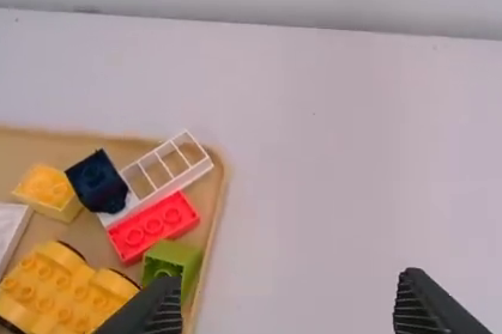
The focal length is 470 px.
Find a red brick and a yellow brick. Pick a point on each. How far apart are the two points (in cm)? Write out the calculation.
Red brick: at (153, 228), depth ≈ 35.3 cm
Yellow brick: at (48, 187), depth ≈ 36.8 cm
Difference in the image plane ≈ 9.3 cm
Depth difference = 36.8 - 35.3 = 1.5 cm
Distance = sqrt(difference in the image plane^2 + depth difference^2) = sqrt(9.3^2 + 1.5^2) = 9.4 cm
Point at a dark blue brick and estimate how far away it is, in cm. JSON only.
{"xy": [96, 182], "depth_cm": 33.6}
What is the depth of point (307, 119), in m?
0.447
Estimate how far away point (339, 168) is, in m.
0.408
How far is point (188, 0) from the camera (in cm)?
55.7
